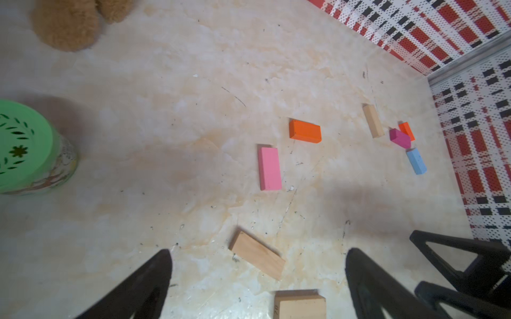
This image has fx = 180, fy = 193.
left or right from the fingertips to the pink block at <268, 154>: Right.
the orange block at <304, 131> left/right of gripper: Right.
